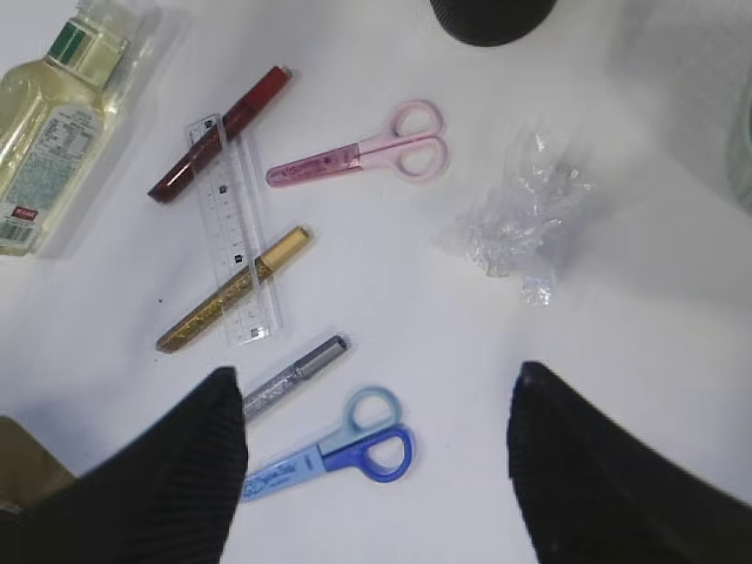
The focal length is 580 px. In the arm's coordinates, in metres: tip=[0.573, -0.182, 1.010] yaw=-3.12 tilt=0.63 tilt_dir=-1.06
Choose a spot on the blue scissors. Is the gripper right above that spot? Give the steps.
Blue scissors: pixel (335, 451)
Where the gripper would land: (489, 346)
Error right in the image ≈ -0.092 m
Error up in the image ≈ -0.062 m
Image right, in the arm's axes = (cos(yaw), sin(yaw)) = (cos(-3.12), sin(-3.12)) = (-1.000, -0.022)
Image up, in the arm's axes = (-sin(yaw), cos(yaw)) = (0.022, -1.000)
Move = error right · image right + error up · image up = -0.092 · (-1.000, -0.022) + (-0.062) · (0.022, -1.000) = (0.091, 0.064) m
Goal = tip + move = (0.573, -0.182) + (0.091, 0.064) = (0.664, -0.118) m
Length of the move = √(0.091² + 0.064²) = 0.111 m
Lined up (within 0.02 m)? 0.111 ≥ 0.02, so no
